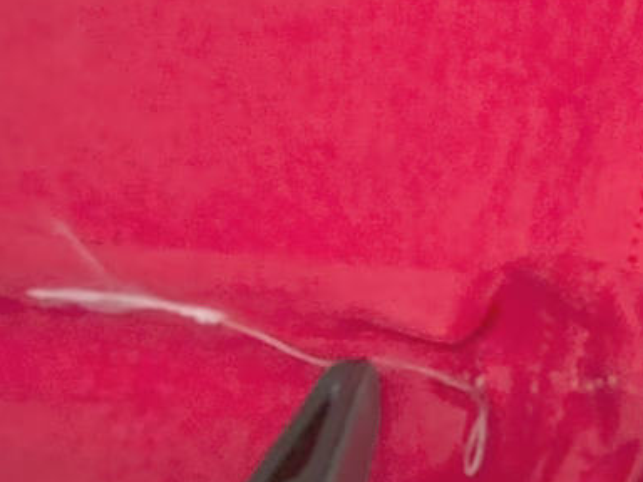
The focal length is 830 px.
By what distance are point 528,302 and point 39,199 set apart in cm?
7.8

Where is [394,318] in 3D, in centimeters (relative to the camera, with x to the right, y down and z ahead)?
(1.0, 1.1, 11.4)

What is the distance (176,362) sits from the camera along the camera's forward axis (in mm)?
124

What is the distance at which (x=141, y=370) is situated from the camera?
12.6 cm

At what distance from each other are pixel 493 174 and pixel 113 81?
0.207 ft

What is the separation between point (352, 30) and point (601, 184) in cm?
4.6

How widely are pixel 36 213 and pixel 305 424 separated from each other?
66mm

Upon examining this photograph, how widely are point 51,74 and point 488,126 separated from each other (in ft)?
0.235

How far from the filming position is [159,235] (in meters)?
0.131

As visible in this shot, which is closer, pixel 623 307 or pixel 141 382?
pixel 623 307

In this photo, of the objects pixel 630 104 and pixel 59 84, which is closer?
pixel 630 104

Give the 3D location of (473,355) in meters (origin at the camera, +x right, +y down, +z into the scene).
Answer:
(0.020, 0.015, 0.108)

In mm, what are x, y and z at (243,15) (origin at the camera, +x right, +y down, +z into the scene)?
(-11, -35, 137)

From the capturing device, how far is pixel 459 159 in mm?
119

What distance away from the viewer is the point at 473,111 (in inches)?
4.73

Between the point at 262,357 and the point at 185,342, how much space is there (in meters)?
0.012

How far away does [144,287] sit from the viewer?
5.07 inches

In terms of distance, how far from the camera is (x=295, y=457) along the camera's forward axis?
0.090 m

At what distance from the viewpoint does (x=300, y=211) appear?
4.90 inches

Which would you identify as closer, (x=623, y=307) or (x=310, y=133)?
(x=623, y=307)

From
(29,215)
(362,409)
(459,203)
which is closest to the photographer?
(362,409)

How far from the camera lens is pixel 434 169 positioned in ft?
0.393

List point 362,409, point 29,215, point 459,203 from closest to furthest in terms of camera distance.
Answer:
point 362,409
point 459,203
point 29,215
